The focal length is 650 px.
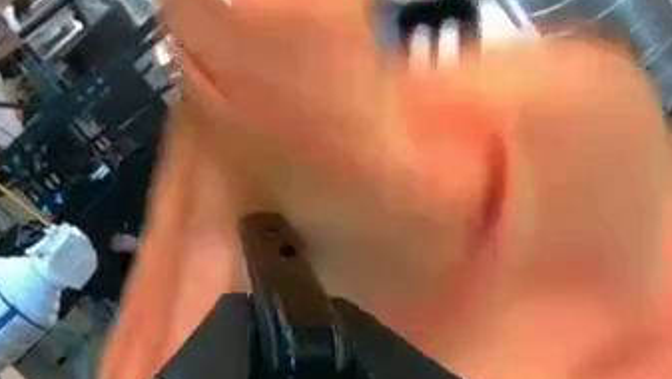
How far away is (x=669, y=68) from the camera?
9.384ft

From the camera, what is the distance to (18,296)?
0.428 metres

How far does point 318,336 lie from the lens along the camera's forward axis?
0.082 meters

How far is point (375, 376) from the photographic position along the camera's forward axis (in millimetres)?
76

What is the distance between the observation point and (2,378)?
64.7 centimetres

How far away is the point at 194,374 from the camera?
7.2 centimetres

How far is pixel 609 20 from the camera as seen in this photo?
112.57 inches
